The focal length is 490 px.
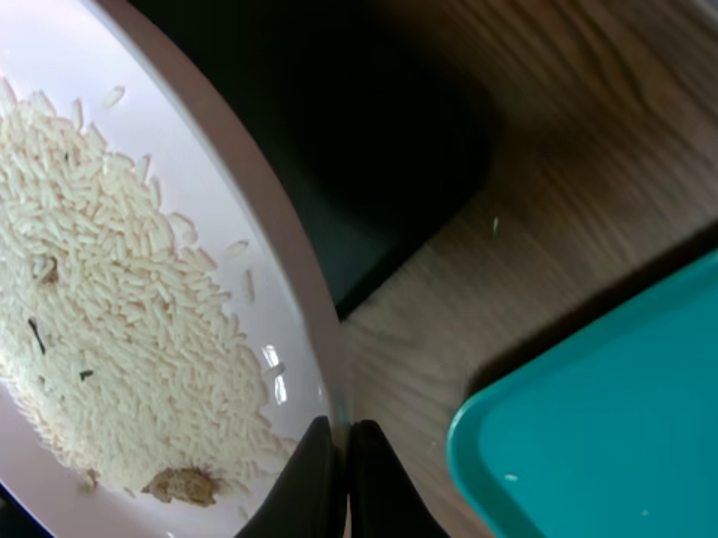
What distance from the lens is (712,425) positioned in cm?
21.7

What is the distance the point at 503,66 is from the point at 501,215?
0.07 metres

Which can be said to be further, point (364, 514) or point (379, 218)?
point (379, 218)

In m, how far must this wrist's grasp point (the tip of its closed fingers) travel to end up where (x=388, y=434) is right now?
0.21

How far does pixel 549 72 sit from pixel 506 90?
0.02 metres

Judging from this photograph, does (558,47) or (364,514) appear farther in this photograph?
(558,47)

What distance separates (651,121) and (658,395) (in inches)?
4.75

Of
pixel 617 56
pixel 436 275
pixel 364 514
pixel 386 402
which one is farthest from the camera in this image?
pixel 386 402

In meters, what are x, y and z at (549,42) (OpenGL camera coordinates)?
(0.078, 0.092, -0.199)

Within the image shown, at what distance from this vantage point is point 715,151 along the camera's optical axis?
0.19 meters

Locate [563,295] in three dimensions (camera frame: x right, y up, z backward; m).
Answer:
(0.094, -0.012, -0.227)

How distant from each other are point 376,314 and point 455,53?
13.6 centimetres

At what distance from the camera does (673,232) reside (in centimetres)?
20.3

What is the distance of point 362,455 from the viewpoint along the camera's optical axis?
0.08m

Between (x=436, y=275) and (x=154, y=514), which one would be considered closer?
(x=154, y=514)

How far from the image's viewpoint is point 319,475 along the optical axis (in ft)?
0.23

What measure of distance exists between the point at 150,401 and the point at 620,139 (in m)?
0.20

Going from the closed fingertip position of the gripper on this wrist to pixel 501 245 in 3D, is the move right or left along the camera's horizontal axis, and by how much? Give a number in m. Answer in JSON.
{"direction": "right", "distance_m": 0.071}

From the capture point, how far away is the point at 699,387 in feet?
0.70

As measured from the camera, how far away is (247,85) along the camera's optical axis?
0.841 feet

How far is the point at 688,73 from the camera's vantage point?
185mm

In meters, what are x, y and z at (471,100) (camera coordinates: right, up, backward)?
(0.050, 0.075, -0.217)

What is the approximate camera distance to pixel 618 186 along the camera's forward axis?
20.5 cm

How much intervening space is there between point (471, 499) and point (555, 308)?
117mm

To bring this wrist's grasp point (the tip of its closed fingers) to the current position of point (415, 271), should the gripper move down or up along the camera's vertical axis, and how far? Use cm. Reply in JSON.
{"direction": "up", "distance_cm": 3.3}

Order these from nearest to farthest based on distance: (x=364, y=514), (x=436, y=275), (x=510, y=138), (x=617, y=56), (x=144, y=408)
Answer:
(x=364, y=514), (x=144, y=408), (x=617, y=56), (x=510, y=138), (x=436, y=275)

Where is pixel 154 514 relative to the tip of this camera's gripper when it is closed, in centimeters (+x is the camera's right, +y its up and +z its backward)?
(-5.8, -4.1, -4.9)
